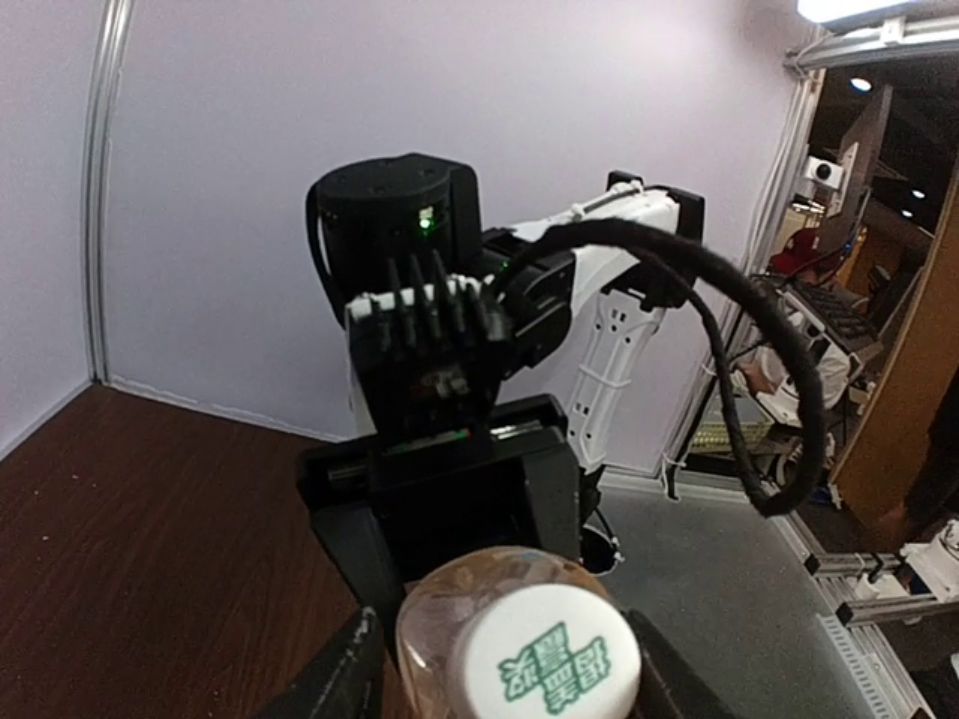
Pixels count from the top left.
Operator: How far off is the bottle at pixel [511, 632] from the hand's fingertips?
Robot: approximately 0.023 metres
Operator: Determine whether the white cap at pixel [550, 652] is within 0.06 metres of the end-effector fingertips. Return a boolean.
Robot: true
